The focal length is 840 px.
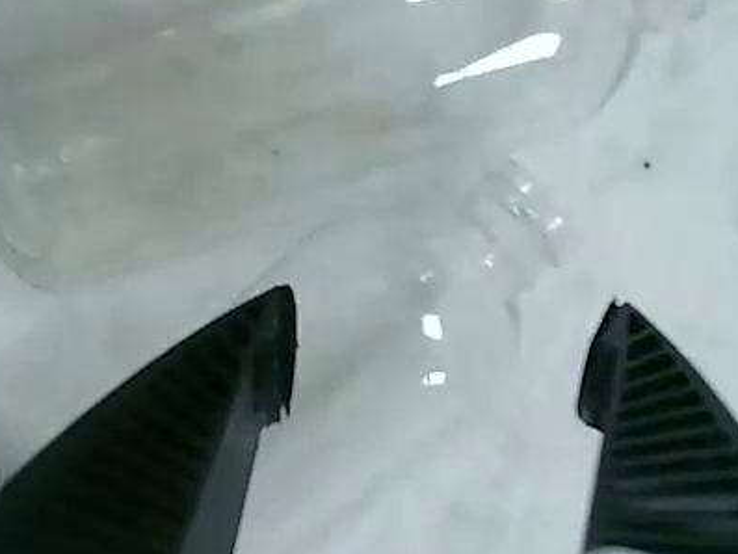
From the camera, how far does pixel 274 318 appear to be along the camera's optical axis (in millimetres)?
129

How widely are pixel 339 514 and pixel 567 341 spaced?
0.06 metres

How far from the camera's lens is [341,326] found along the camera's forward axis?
0.535 ft

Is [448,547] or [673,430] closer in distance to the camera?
[673,430]

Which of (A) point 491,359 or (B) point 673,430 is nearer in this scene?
(B) point 673,430

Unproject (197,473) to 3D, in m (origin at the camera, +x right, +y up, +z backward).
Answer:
(-0.020, -0.022, -0.097)

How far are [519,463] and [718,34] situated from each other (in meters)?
0.09

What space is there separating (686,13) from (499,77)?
35mm

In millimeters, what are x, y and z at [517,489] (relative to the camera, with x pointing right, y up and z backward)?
(30, -43, -175)

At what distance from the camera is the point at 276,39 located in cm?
15.2

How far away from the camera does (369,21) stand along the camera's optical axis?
15.1 centimetres

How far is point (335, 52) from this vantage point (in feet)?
0.50

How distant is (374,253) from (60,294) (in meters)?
0.06

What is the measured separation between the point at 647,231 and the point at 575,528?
0.210ft

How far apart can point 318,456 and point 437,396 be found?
0.088ft

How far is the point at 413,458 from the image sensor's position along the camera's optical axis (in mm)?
172

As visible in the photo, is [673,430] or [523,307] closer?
[673,430]

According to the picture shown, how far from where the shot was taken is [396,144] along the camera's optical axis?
0.16m

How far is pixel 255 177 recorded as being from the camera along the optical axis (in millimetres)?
157

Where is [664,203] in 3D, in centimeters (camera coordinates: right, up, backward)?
(5.6, 1.4, -16.1)

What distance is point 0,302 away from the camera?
0.524ft
